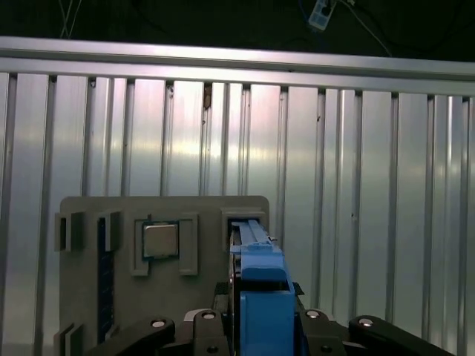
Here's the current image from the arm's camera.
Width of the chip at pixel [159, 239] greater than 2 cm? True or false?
True
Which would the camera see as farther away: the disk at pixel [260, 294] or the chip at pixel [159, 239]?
The chip
